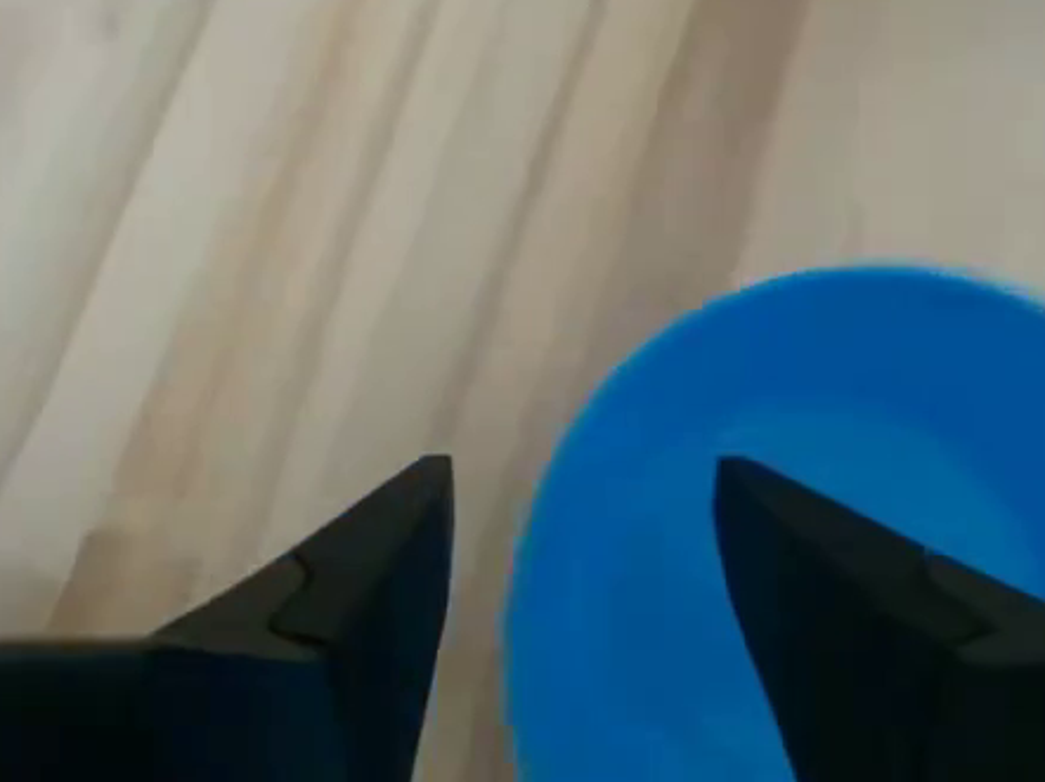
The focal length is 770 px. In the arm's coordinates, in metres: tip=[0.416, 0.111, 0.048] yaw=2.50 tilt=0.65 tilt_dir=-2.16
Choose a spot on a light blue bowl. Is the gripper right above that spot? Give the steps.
Light blue bowl: at (894, 381)
Going straight down, the gripper lands at: (581, 526)
Gap right in the image ≈ 0.065 m
Gap up in the image ≈ 0.028 m
Image right, in the arm's axes = (cos(yaw), sin(yaw)) = (cos(2.50), sin(2.50)) = (-0.801, 0.598)
Image up, in the arm's axes = (-sin(yaw), cos(yaw)) = (-0.598, -0.801)
Move = gap right · image right + gap up · image up = 0.065 · (-0.801, 0.598) + 0.028 · (-0.598, -0.801) = (-0.069, 0.016) m
Target = tip + move = (0.416, 0.111) + (-0.069, 0.016) = (0.347, 0.127) m
Distance to move = √((-0.069)² + 0.016²) = 0.071 m
Lined up (within 0.02 m)? 0.071 ≥ 0.02, so no
